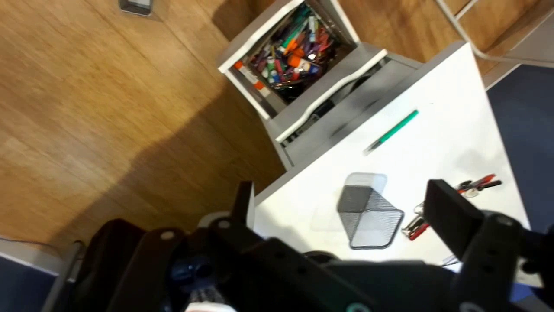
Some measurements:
1. How far away does the spot at pixel <118, 124> sit from the point where this was shot?
48.3 inches
2. Which is farther from the spot the photo was taken from, the spot at pixel <286, 269> or the spot at pixel <129, 160>?
the spot at pixel <129, 160>
3. Estimate how far the spot at pixel <286, 269> lies from the spot at pixel <118, 124> in the physical scene.
51.5 inches
4. Guess how far the spot at pixel <514, 244> is from the lens.
3.8 inches
